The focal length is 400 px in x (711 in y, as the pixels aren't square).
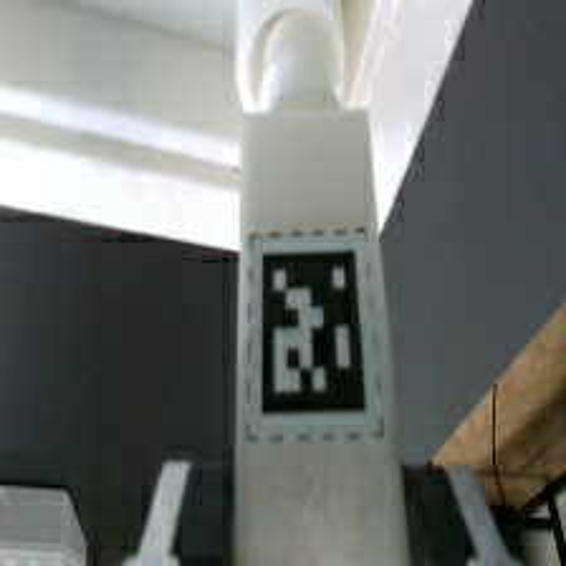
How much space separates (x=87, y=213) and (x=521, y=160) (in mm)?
183

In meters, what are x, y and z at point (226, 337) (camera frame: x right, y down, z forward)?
(-0.038, 0.021, 0.248)

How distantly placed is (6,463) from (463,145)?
14.56 inches

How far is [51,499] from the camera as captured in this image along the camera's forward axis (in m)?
0.365

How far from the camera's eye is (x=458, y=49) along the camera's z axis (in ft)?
0.503

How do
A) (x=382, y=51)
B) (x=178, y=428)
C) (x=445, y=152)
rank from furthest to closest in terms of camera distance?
(x=178, y=428) → (x=445, y=152) → (x=382, y=51)

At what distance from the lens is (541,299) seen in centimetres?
24.0

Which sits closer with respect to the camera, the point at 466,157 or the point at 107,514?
the point at 466,157

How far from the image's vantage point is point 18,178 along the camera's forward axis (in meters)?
0.133

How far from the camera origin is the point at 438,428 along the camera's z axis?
328 millimetres

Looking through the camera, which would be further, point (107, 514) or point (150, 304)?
point (107, 514)

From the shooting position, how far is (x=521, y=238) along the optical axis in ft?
0.692

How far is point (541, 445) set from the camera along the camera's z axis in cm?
236.9

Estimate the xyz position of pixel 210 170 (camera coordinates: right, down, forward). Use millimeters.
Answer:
(-26, -21, 138)

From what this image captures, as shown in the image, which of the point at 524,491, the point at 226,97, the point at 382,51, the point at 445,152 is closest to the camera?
the point at 382,51

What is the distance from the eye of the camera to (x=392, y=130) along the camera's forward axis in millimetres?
133

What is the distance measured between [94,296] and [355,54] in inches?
6.64

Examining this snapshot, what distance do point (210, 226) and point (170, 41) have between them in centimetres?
4.0

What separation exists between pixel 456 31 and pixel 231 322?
160mm

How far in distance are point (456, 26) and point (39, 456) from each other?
35.0 centimetres

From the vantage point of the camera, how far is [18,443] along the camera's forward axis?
313 millimetres

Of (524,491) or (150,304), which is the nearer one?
(150,304)

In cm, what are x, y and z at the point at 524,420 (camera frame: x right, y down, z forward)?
(129.8, 43.8, 219.3)
